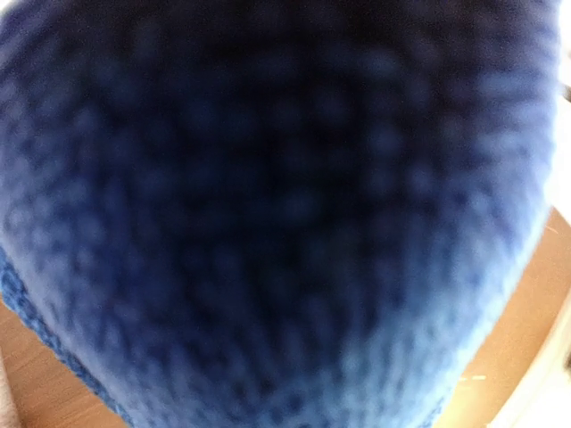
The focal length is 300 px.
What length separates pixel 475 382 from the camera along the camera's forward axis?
0.972 ft

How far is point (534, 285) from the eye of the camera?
0.367 m

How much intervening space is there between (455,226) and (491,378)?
0.396 meters

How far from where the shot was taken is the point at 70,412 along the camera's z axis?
25.1 cm

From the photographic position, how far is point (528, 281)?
37.1cm

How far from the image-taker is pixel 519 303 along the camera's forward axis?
1.154 ft

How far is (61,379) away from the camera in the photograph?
26.9 cm

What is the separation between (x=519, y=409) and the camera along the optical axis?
273 millimetres

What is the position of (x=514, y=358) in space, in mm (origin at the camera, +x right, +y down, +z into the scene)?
(305, 187, 308)

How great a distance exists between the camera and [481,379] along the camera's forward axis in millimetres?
298

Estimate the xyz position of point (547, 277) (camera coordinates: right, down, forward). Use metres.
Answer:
(0.426, 0.092, 0.374)

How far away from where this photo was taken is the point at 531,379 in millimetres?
292

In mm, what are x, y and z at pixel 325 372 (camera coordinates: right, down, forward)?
(5, 25, 45)
